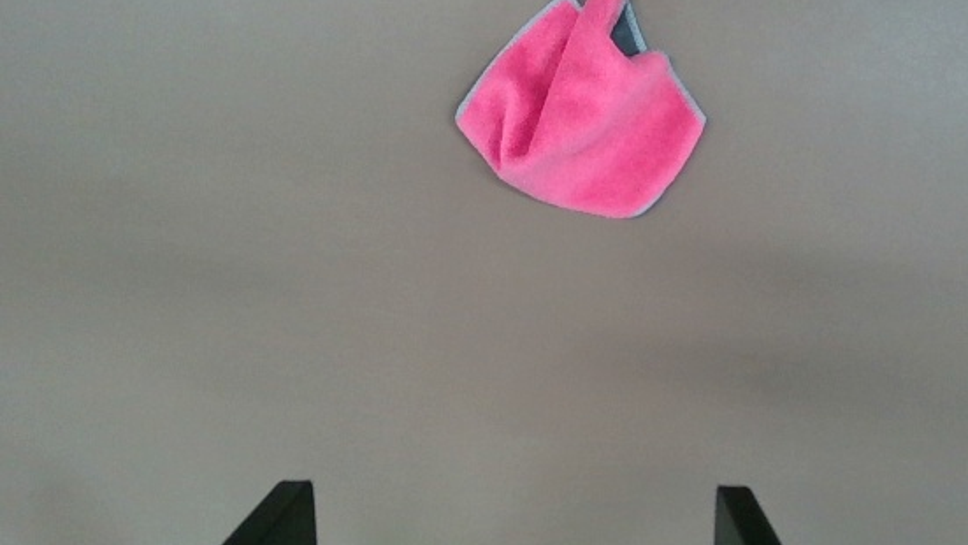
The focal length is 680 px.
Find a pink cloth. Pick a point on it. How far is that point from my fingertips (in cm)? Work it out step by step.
Where the fingertips would meet: at (521, 500), depth ≈ 16.4 cm
Pink cloth: at (584, 125), depth ≈ 52.6 cm
Forward = object depth - fingertip depth = 52.6 - 16.4 = 36.2 cm
Right of the fingertips ≈ 2.4 cm
Down from the fingertips ≈ -15.8 cm
Distance = √(forward² + right² + down²) = √(36.2² + 2.4² + (-15.8)²) = 39.6 cm
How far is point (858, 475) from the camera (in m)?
0.662
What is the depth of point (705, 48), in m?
0.549
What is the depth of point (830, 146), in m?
0.572
